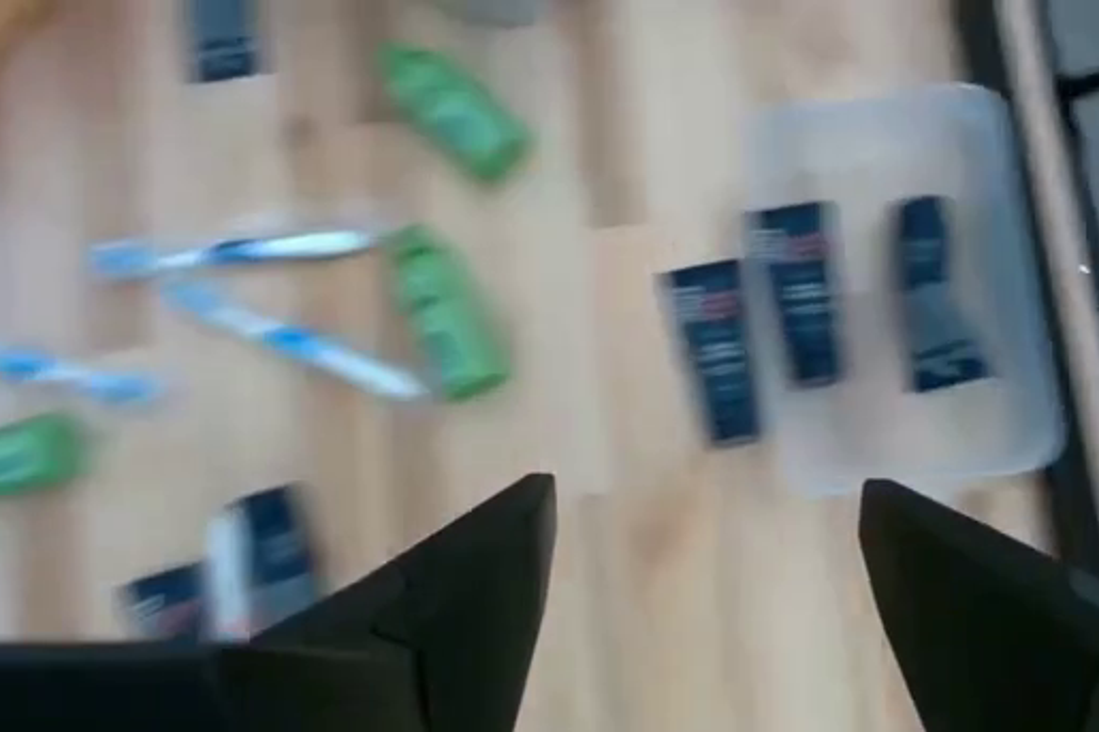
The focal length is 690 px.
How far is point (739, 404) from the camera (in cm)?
36.1
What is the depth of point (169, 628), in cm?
37.9
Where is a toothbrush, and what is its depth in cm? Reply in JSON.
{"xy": [195, 297], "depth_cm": 40.0}
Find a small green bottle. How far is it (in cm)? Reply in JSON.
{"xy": [24, 457], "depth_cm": 37.3}
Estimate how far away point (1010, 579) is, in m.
0.071
